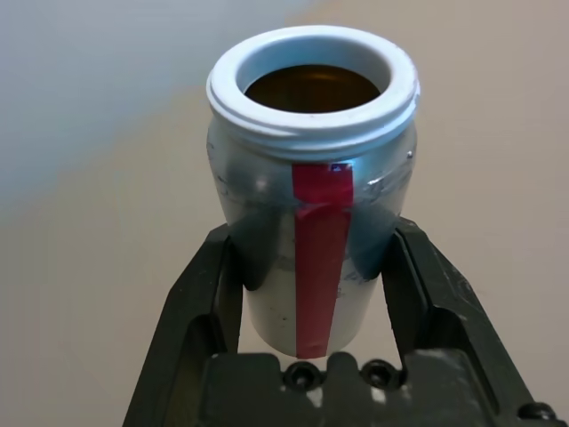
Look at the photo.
### Give me the depth of the bottle at (266, 188).
7.0 cm

### The bottle at (266, 188) and point (264, 367): distance?
3.3 cm

### Is the distance from the camera to point (264, 367) greater than the distance to point (226, 267)?
No

### please estimate depth for point (220, 340)
7.9 cm

### Depth comparison between point (341, 290) and point (276, 127): which is farther?
Point (341, 290)

### What's the camera depth reading for point (522, 363)?
17.6 cm

### please estimate depth for point (316, 298)
9.5 cm

### Give me the direct distance from point (226, 267) to point (522, 363).
17.2 cm

